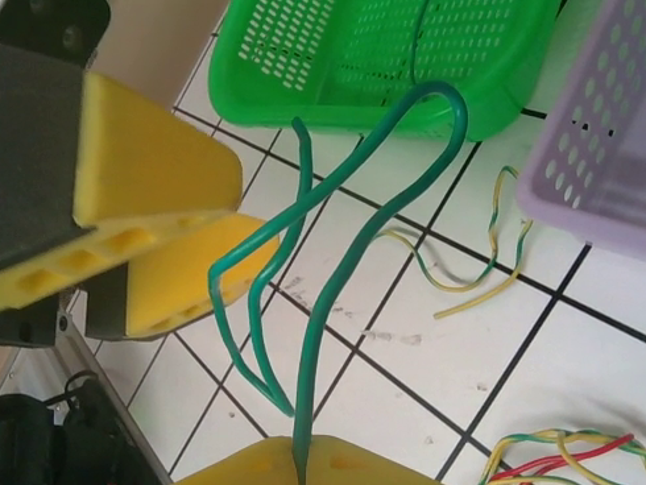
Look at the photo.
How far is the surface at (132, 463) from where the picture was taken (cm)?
about 47.5 centimetres
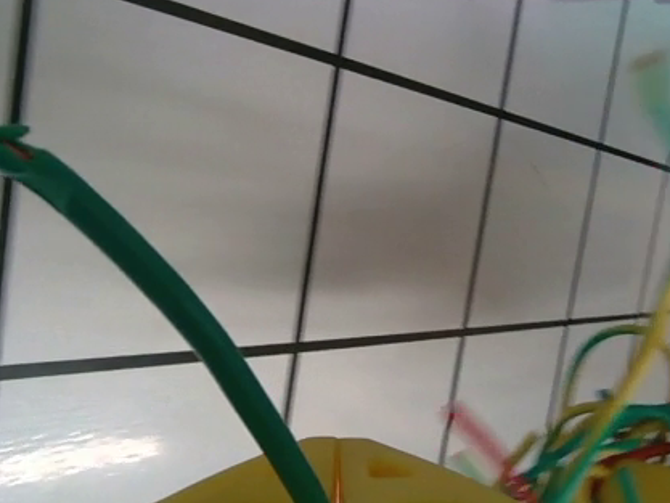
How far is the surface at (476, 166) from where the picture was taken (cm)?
about 27.7 centimetres
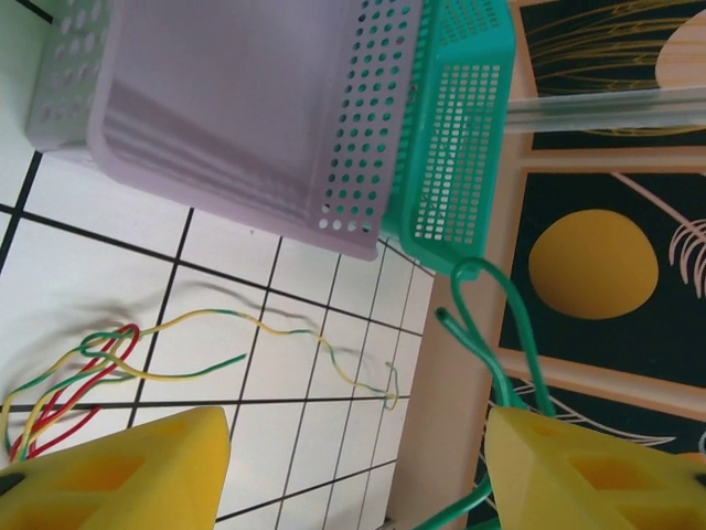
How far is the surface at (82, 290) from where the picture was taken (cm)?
about 25.2 centimetres
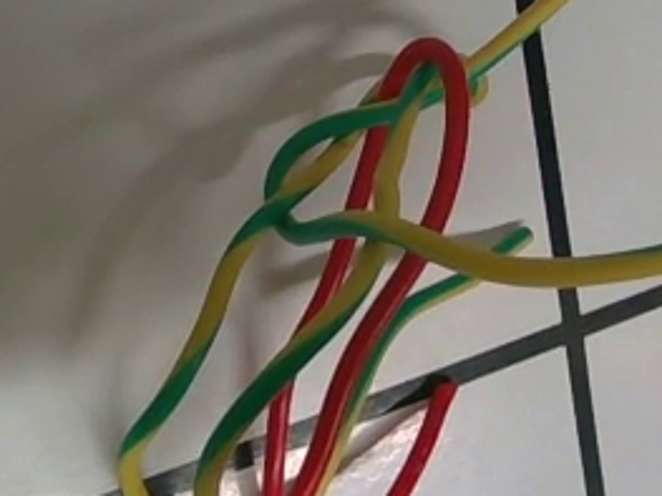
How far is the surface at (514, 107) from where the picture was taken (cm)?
about 15.8 centimetres
